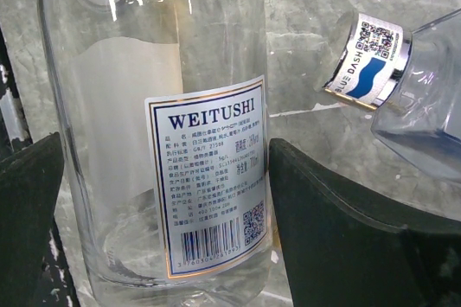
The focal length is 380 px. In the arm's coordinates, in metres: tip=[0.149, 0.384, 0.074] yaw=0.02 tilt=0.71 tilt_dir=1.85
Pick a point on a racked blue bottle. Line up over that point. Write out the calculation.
Racked blue bottle: pixel (446, 77)
Spot straight below the gripper: (165, 144)
Gap right in the image ~ 0.097 m
Gap up in the image ~ 0.030 m
Image right, in the arm's axes = (cos(yaw), sin(yaw)) = (cos(0.02), sin(0.02)) = (1.000, 0.020)
Image up, in the arm's axes = (-sin(yaw), cos(yaw)) = (-0.020, 1.000)
Move = gap right * image right + gap up * image up = 0.097 * (1.000, 0.020) + 0.030 * (-0.020, 1.000) = (0.096, 0.032) m
New position = tip + move = (0.149, 0.384) + (0.096, 0.032) = (0.245, 0.416) m
Distance to move = sqrt(0.096**2 + 0.032**2) = 0.101 m
Lined up before moving (within 0.02 m)? 0.101 >= 0.02, so no
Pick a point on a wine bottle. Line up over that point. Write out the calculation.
Wine bottle: pixel (138, 88)
Spot straight below the gripper: (165, 144)
Gap right in the image ~ -0.001 m
Gap up in the image ~ 0.028 m
Image right, in the arm's axes = (cos(yaw), sin(yaw)) = (cos(0.02), sin(0.02)) = (1.000, 0.020)
Image up, in the arm's axes = (-sin(yaw), cos(yaw)) = (-0.020, 1.000)
Move = gap right * image right + gap up * image up = -0.001 * (1.000, 0.020) + 0.028 * (-0.020, 1.000) = (-0.002, 0.028) m
New position = tip + move = (0.149, 0.384) + (-0.002, 0.028) = (0.147, 0.412) m
Distance to move = sqrt((-0.002)**2 + 0.028**2) = 0.028 m
Lined up before moving (within 0.02 m)? 0.028 >= 0.02, so no
